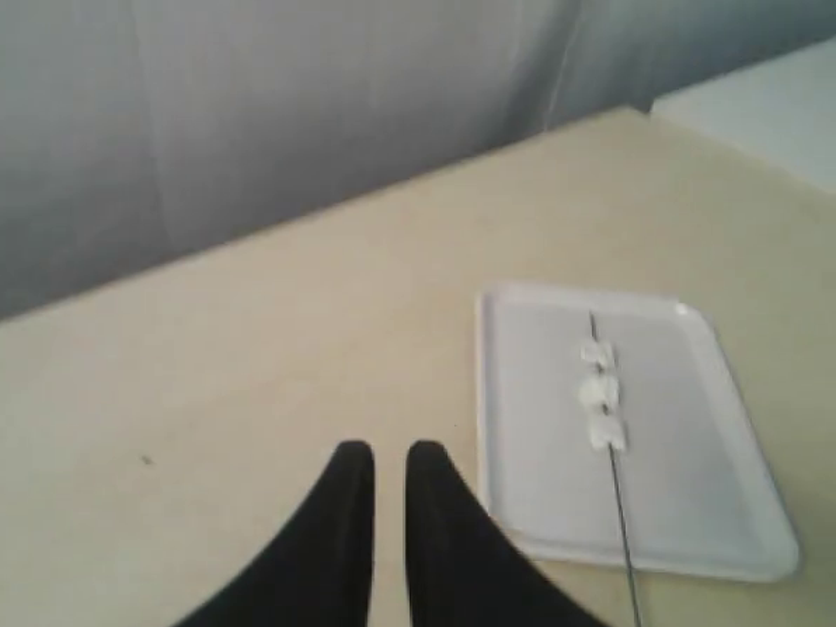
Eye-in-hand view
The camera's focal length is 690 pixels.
[INFO] the white tray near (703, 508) forward separation from the fingertips along the gripper's axis: 0.27 meters
[INFO] required lateral move for the white tray: right
[INFO] the white tray vertical misalignment, end effector frame: 0.21 meters down
